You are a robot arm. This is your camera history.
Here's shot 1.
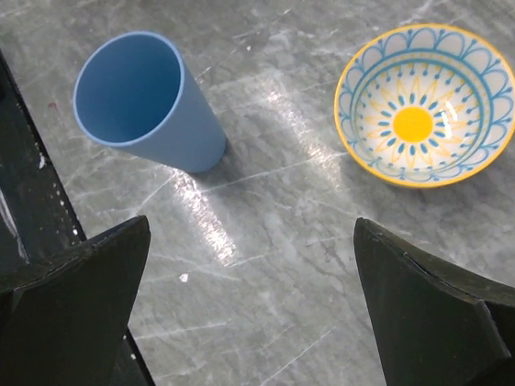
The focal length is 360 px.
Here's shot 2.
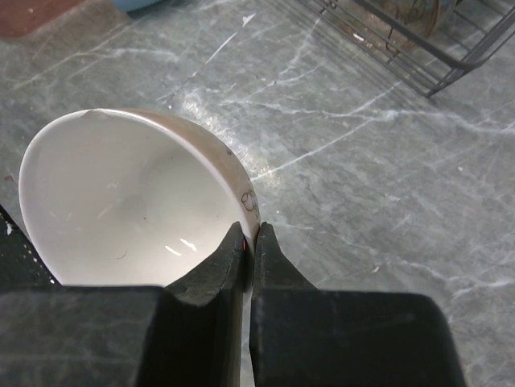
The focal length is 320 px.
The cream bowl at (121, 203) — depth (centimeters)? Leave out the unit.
18.1

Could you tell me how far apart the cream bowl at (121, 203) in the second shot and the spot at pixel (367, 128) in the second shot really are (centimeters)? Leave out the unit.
30.4

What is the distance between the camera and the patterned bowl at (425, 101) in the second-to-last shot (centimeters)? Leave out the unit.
29.2

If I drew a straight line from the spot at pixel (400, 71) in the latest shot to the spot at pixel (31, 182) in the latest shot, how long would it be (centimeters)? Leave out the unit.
40.1

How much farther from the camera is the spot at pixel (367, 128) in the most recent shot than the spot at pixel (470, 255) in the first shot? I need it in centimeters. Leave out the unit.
9.4

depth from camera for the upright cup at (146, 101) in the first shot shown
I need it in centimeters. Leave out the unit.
32.0

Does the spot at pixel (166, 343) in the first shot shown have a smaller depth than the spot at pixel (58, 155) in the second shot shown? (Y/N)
N.

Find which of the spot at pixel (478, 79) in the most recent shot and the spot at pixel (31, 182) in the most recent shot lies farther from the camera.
spot at pixel (478, 79) in the most recent shot

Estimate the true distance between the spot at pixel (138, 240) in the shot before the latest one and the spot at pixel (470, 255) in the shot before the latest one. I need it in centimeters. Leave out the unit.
26.9

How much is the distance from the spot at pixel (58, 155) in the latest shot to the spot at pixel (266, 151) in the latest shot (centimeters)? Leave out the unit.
27.3

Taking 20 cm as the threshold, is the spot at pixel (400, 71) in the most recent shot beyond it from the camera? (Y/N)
Y.

